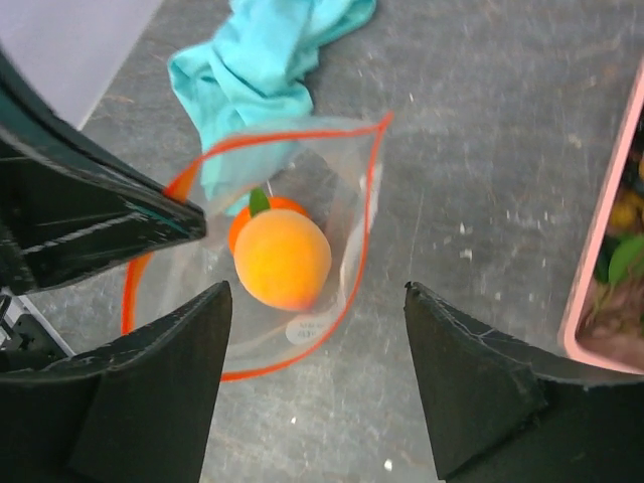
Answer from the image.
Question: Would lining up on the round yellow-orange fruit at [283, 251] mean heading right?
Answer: no

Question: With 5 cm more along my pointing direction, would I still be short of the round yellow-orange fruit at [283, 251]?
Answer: yes

